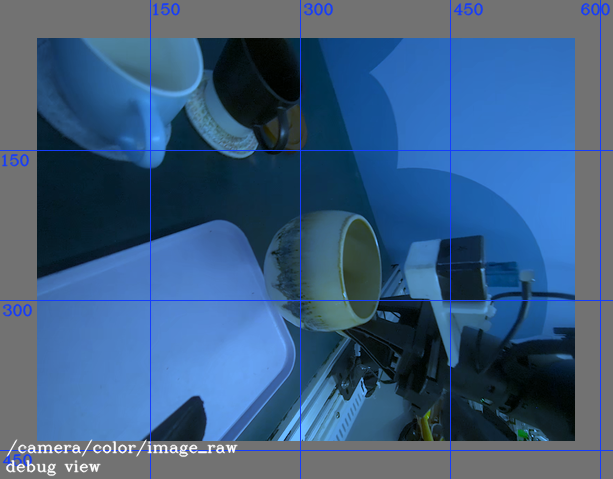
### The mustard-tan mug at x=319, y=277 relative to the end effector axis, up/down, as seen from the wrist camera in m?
up: 0.003 m

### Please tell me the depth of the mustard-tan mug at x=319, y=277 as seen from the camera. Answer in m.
0.170 m

